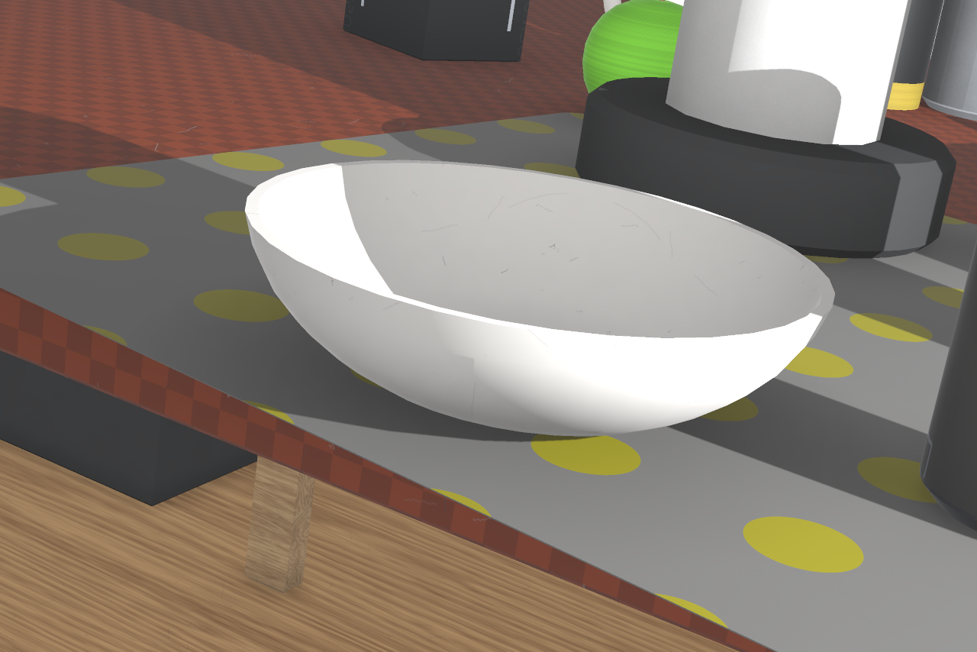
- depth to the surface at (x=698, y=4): 23.8 inches
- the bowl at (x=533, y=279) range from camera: 18.1 inches
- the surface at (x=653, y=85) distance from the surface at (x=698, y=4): 2.4 inches
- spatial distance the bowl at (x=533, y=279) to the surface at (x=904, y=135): 9.4 inches
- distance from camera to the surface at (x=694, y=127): 23.2 inches
